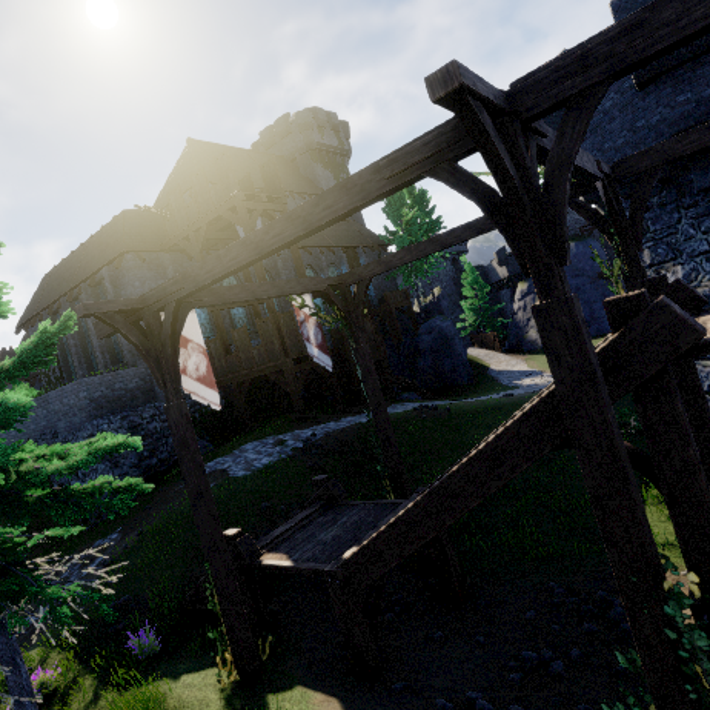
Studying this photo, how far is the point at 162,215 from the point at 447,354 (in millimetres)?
24835

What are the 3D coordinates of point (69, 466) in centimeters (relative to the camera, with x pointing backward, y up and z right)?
(-633, -150, -387)

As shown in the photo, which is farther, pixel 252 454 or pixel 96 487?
pixel 252 454

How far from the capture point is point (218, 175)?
22495 mm

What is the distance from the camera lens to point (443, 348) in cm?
4119

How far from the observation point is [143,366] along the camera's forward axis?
2317cm

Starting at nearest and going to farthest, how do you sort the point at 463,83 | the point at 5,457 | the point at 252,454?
the point at 463,83
the point at 5,457
the point at 252,454

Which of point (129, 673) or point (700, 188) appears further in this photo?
point (700, 188)

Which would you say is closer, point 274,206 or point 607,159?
point 607,159

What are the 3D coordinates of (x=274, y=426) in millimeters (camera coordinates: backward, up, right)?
(-22567, -3270, -3851)

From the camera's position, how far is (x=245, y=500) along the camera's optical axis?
50.2 feet

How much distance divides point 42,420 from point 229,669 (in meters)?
20.8

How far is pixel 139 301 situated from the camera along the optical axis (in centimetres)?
775

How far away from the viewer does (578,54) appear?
13.1ft

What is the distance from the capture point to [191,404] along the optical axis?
79.9ft

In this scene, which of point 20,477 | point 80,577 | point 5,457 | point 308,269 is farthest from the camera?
point 308,269

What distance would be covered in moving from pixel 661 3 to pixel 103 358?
95.5ft

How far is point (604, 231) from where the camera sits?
9355mm

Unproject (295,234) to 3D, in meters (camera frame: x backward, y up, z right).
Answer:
(-5.91, 1.48, -0.75)

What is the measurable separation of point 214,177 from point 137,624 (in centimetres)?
3121

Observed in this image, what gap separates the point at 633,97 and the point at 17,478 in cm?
1448

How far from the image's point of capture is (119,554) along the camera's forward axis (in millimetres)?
13757

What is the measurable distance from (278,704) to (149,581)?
6469 millimetres
